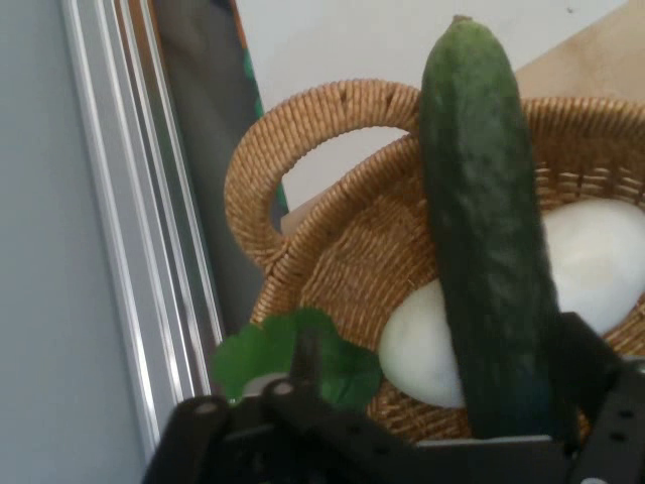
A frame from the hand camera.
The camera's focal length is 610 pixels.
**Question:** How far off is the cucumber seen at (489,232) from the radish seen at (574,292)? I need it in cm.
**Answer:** About 7.0 centimeters

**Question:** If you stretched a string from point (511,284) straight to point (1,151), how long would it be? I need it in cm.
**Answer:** About 36.8 centimeters

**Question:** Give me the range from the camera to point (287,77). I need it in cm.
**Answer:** About 36.9 centimeters

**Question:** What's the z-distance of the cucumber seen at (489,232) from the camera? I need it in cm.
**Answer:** About 18.5 centimeters

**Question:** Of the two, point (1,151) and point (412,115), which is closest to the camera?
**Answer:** Point (412,115)

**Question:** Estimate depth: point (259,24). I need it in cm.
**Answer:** About 38.2 centimeters

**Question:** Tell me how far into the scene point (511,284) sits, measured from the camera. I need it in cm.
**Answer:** About 18.4 centimeters

